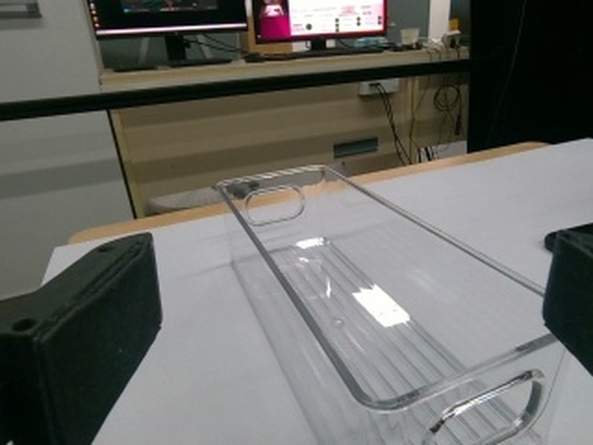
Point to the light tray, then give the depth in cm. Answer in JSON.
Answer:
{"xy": [360, 306], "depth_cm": 28.8}

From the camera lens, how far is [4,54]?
114.6cm

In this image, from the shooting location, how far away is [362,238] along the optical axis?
1.030 feet

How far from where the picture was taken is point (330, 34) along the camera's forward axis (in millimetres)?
1835

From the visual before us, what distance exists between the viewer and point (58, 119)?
1.26 meters

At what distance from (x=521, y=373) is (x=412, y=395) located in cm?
4.9

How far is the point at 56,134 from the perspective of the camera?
127.3 centimetres

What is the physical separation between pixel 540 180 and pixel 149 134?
4.082 feet

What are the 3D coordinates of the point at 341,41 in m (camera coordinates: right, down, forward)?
(0.220, -0.871, 1.925)

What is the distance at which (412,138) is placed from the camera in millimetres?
1806

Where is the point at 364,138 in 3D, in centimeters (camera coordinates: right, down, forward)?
(29.3, -36.4, 172.6)

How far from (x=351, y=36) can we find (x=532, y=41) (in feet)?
2.55

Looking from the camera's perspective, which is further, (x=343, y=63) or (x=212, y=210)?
(x=343, y=63)

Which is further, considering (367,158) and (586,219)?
(367,158)

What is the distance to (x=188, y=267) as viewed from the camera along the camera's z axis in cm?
36.9

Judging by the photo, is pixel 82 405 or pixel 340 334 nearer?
pixel 82 405

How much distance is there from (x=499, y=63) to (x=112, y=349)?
167.5cm

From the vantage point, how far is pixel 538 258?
1.087 ft
